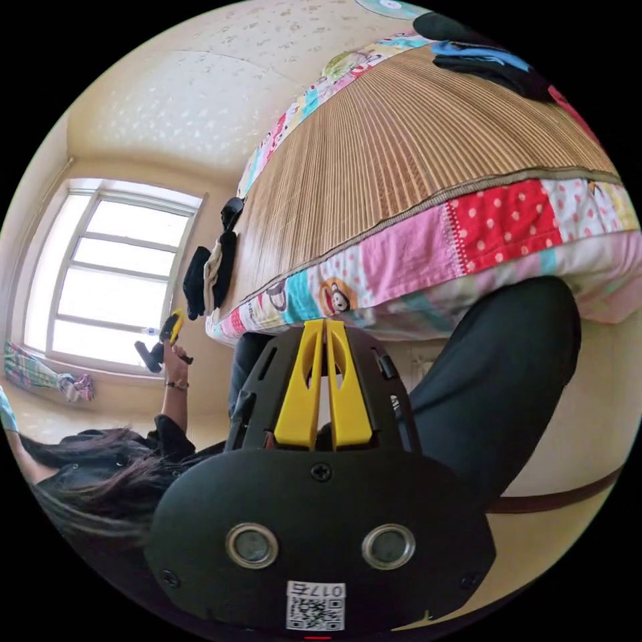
Q: Range to point column 251, row 245?
A: 56.1 centimeters.
Q: 80 centimeters — is point column 215, row 358 closer than that to the camera? Write 1 for yes and 0 for no.
A: 0
Q: Which sits in front relative to the camera, point column 160, row 258 or point column 437, row 265?
A: Point column 437, row 265.
Q: depth of point column 192, row 340
A: 130.7 centimeters.
Q: Looking at this photo, what's the depth of point column 210, row 276?
A: 65.0 centimeters.
Q: Estimate the distance between the camera and point column 309, row 224.
A: 31.0 centimeters.
Q: How long would a straight line from point column 309, row 224 to point column 251, row 245 be?
A: 33.8 centimeters.
